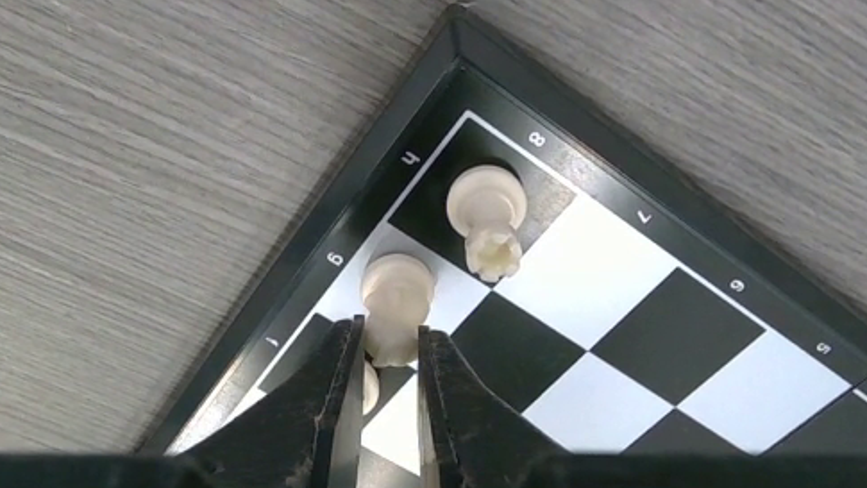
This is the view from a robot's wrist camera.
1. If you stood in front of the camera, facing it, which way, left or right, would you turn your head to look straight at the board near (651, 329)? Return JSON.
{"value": "left"}
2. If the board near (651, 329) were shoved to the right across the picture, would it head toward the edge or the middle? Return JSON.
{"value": "the edge"}
